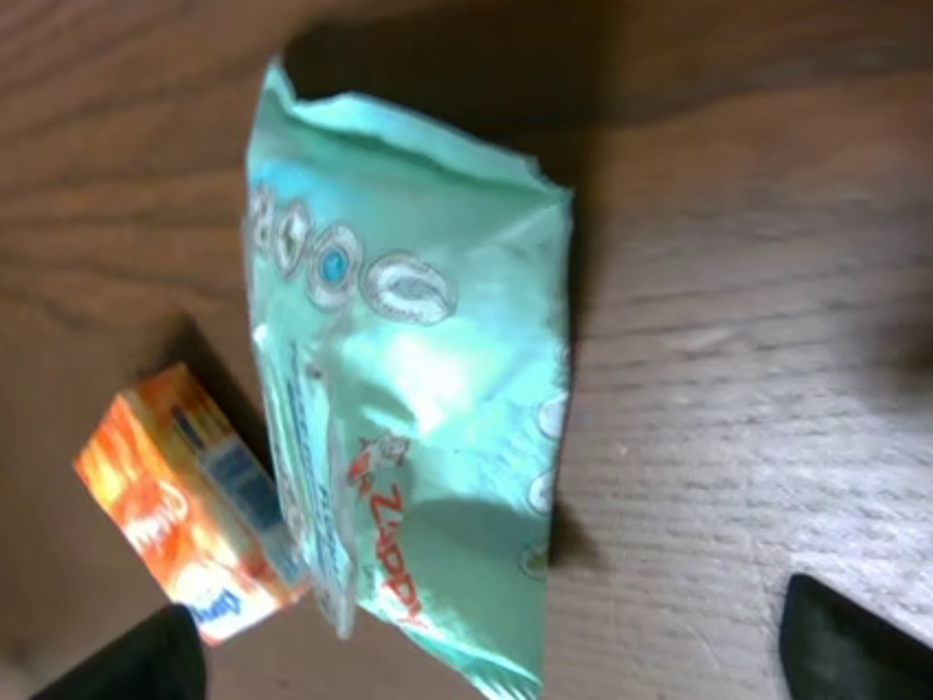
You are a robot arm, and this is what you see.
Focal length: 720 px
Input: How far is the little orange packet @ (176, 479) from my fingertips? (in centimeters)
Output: 12.8 centimeters
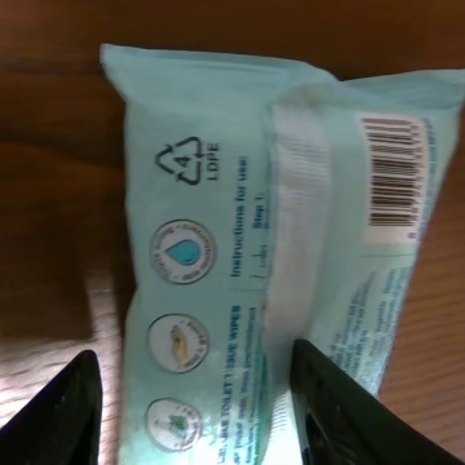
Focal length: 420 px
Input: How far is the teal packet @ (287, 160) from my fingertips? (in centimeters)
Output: 5.4 centimeters
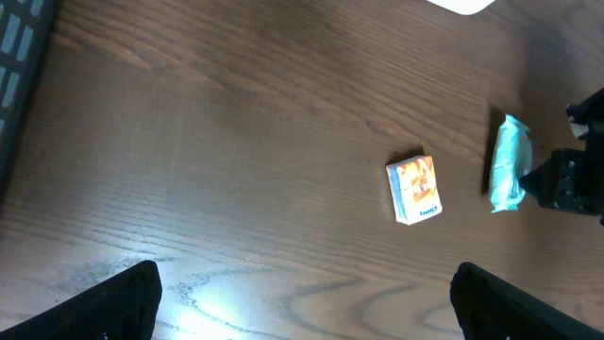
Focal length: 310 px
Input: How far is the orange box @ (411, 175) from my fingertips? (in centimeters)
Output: 29.7 centimeters
